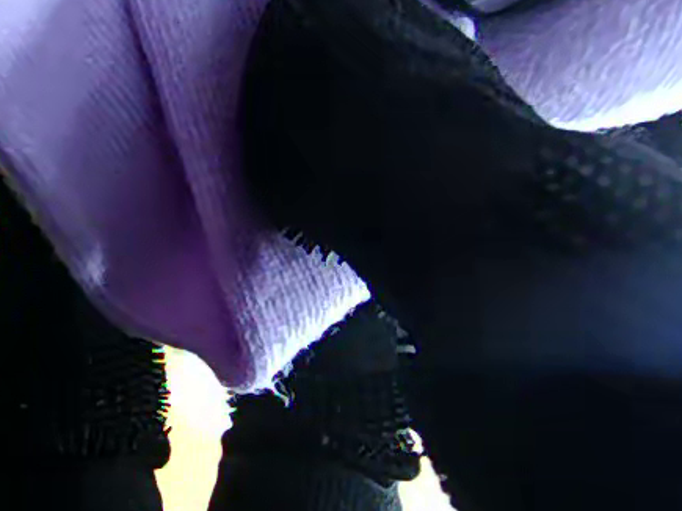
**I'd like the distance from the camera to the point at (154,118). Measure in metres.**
The depth is 0.088 m.

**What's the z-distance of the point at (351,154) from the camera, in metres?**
Depth: 0.074 m.

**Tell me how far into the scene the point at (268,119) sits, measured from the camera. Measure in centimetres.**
Estimated at 8.3 cm.

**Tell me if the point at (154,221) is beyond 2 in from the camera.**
Yes.

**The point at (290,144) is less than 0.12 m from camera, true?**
Yes.

